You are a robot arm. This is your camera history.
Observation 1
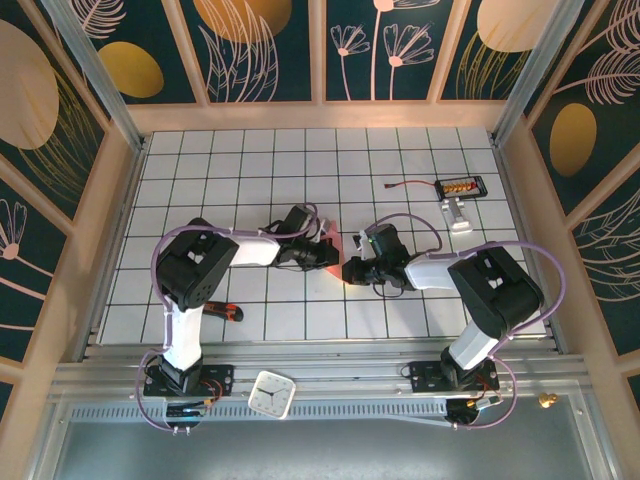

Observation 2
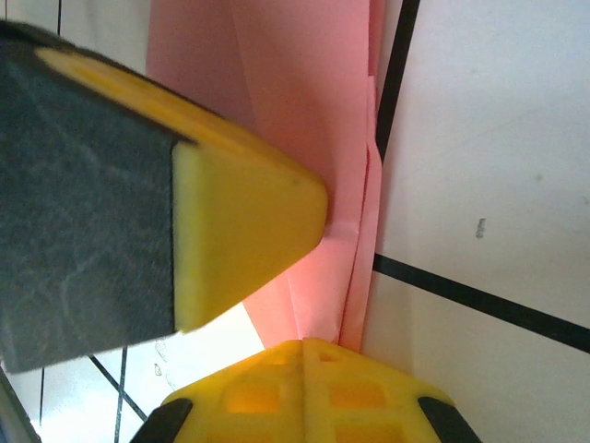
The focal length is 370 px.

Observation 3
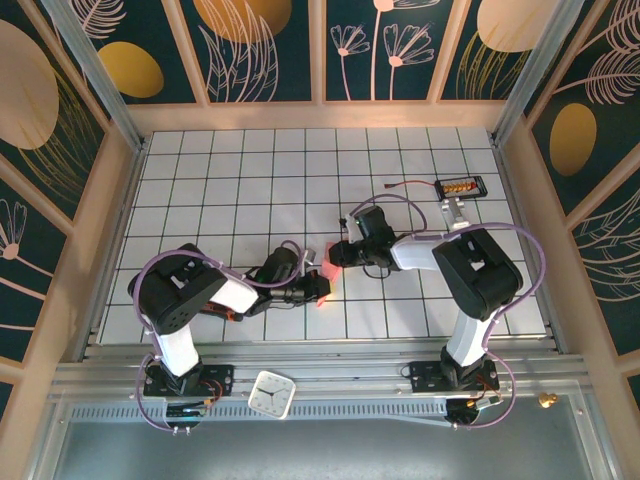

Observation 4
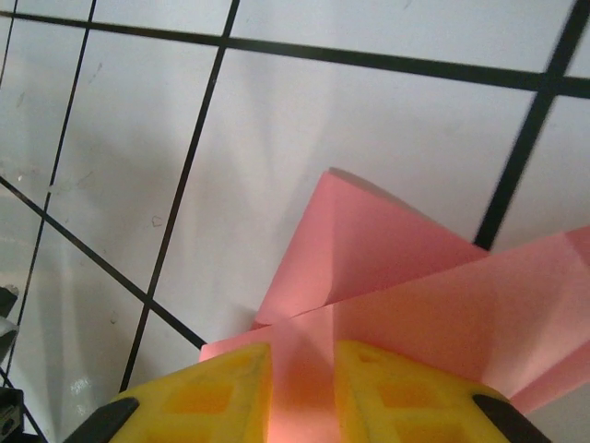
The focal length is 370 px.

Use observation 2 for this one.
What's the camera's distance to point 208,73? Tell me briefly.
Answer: The z-distance from the camera to point 208,73 is 4.6 in.
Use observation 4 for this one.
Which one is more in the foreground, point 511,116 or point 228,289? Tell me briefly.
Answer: Between point 511,116 and point 228,289, the one more in the foreground is point 511,116.
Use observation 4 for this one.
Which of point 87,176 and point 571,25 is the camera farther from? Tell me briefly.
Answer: Of the two, point 87,176 and point 571,25, the farther is point 87,176.
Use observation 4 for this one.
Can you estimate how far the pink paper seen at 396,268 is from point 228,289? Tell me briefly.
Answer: Taking depth into account, point 228,289 and the pink paper seen at 396,268 are 2.3 in apart.
